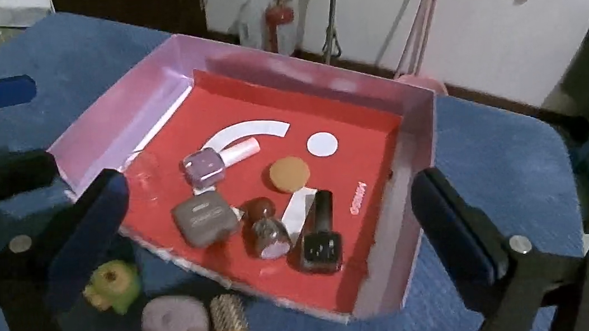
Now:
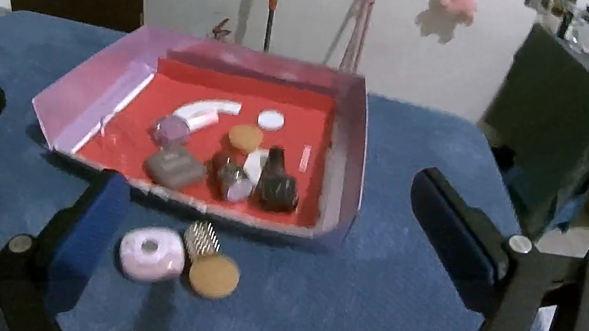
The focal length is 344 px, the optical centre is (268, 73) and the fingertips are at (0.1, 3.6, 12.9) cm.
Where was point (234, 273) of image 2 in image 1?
out of view
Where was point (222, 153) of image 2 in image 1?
[260, 200]
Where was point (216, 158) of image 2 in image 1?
[252, 206]
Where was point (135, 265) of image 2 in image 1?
out of view
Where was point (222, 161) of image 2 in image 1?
[259, 213]
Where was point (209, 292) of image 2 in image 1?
out of view
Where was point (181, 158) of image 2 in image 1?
[212, 209]
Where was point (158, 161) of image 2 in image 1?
[186, 214]
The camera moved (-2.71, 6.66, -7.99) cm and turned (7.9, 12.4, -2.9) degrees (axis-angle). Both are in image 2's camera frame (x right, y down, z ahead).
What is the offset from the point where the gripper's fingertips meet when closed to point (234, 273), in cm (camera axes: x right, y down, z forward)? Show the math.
Same point in image 1: out of view, so can't triangulate
Depth ≈ 22.8 cm
Right of the camera ≈ -2.6 cm
Down from the camera ≈ 15.2 cm
From the fingertips = (right, down, depth) − fingertips = (-2.6, 15.2, 22.8) − (0.1, 3.6, 12.9) = (-2.7, 11.6, 9.9) cm
Between the fingers? no
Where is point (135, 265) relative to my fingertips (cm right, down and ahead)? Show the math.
Same point in image 1: out of view, so can't triangulate
Depth ≈ 21.4 cm
Right of the camera ≈ -10.0 cm
Down from the camera ≈ 14.4 cm
From the fingertips = (right, down, depth) − fingertips = (-10.0, 14.4, 21.4) − (0.1, 3.6, 12.9) = (-10.1, 10.8, 8.5) cm
Between the fingers? no
